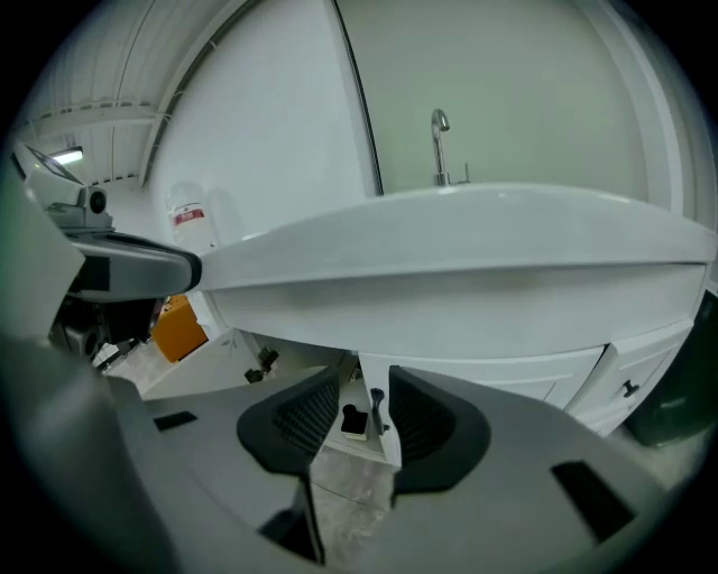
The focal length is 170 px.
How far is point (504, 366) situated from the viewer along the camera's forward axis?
0.121 metres

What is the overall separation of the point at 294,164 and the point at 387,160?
389 millimetres

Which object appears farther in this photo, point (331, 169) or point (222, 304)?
point (331, 169)

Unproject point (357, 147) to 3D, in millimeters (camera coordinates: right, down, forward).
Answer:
(-15, -493, 506)

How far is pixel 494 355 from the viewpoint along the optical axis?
0.122 meters

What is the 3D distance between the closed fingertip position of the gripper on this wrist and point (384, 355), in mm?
69

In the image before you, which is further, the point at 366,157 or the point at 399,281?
the point at 366,157

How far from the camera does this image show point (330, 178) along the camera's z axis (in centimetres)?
57.7

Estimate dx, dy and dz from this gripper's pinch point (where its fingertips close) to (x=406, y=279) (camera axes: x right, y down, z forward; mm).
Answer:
(40, -58, 15)

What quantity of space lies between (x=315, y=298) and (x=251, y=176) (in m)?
0.921

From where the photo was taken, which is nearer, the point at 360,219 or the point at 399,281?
the point at 360,219

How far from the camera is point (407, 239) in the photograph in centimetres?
9.5

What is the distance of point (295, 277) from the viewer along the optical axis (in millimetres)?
138

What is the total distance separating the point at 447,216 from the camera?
0.270 ft

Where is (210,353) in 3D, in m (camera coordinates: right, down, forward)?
(-0.279, 0.125, 0.241)

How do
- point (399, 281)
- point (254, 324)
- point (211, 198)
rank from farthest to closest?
point (211, 198) → point (254, 324) → point (399, 281)

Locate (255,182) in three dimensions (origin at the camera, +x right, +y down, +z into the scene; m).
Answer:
(-0.530, -0.520, 0.691)

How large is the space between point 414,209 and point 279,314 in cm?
18.8

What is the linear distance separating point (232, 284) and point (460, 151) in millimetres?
822

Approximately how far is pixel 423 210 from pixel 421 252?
2.4 centimetres

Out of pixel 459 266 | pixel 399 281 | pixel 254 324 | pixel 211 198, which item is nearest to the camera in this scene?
pixel 459 266

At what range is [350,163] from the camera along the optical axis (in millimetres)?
531

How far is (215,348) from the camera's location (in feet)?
0.829

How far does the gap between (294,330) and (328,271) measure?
0.117 m

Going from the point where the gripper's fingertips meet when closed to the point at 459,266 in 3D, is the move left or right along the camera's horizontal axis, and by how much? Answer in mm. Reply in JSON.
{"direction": "right", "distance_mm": 64}

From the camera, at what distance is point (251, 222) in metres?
0.796

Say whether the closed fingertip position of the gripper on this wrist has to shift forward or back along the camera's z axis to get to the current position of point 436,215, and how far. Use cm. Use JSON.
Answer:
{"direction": "back", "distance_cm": 2.3}
